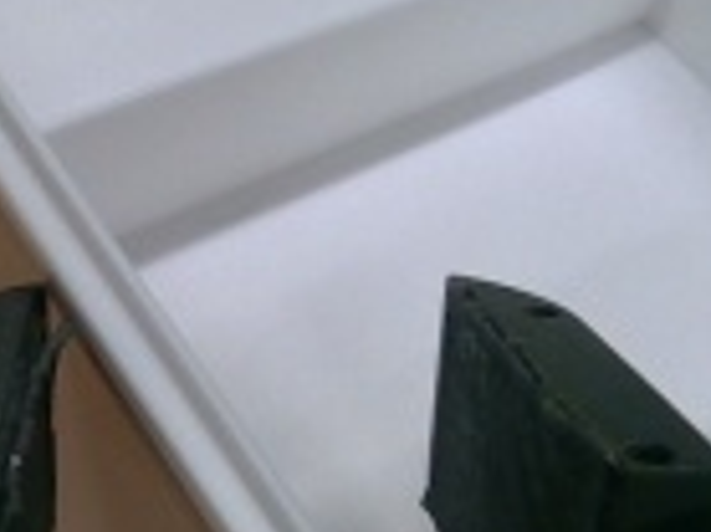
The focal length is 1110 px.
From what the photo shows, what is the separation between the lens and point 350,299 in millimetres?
125

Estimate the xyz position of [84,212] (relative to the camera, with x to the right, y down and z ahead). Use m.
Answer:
(-0.021, -0.004, 0.086)

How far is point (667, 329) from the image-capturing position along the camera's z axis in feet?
0.45

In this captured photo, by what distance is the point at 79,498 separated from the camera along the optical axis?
10.5 cm

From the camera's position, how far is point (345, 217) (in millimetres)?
133

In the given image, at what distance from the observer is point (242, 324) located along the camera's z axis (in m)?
0.12

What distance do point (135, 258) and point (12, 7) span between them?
45 mm

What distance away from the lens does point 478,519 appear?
0.09 meters

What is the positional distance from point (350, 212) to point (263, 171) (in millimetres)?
11

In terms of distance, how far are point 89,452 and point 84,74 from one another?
0.200 feet

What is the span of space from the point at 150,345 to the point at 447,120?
0.08 metres

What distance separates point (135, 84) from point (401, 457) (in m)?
0.06

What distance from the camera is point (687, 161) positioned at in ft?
0.52

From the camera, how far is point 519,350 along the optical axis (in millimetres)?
83

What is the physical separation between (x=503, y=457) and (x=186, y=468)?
0.02 m

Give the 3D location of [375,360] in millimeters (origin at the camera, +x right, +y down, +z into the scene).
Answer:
(2, 10, 120)

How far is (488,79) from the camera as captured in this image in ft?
0.52

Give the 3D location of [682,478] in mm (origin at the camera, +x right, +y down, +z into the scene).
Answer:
(18, 12, 68)
